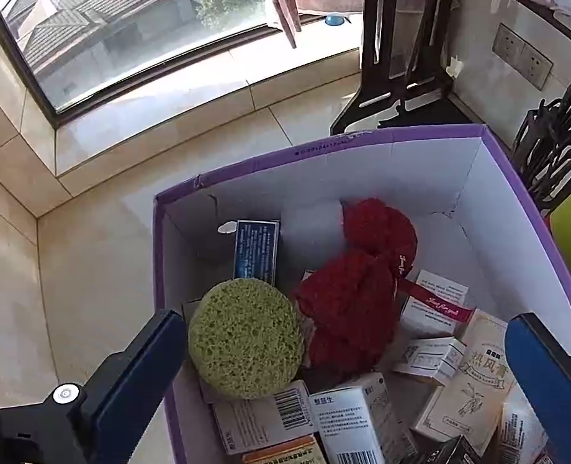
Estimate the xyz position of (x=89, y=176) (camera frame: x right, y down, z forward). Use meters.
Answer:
(-0.550, -0.140, 0.959)

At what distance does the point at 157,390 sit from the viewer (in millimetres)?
91

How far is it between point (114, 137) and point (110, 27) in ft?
1.060

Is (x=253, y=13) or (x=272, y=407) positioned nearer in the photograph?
(x=272, y=407)

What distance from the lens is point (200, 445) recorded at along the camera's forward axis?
196 millimetres

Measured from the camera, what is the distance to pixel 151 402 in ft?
0.285

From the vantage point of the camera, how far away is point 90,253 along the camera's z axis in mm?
898

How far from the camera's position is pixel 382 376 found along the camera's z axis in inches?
9.80

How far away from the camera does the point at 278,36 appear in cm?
103.1

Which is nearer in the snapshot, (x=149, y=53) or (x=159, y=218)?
(x=159, y=218)

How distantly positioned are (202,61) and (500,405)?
1.097 meters

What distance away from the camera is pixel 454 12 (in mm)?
794

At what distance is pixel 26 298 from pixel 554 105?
3.652ft

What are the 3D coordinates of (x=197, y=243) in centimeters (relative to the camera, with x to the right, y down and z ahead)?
(-7.1, 1.0, 30.0)

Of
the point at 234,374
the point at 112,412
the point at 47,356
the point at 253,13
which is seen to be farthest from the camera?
the point at 253,13

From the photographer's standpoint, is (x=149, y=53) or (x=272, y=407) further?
(x=149, y=53)

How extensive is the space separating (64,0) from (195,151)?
1.896ft

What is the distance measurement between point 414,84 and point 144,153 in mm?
742

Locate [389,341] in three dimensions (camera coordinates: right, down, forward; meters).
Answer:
(0.070, 0.077, 0.253)

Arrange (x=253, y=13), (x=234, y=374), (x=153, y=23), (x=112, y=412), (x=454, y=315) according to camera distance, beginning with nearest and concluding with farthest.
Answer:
(x=112, y=412), (x=234, y=374), (x=454, y=315), (x=153, y=23), (x=253, y=13)

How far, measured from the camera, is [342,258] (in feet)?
0.840

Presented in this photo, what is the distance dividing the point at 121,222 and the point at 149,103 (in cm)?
33.3

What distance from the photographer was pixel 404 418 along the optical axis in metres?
0.244
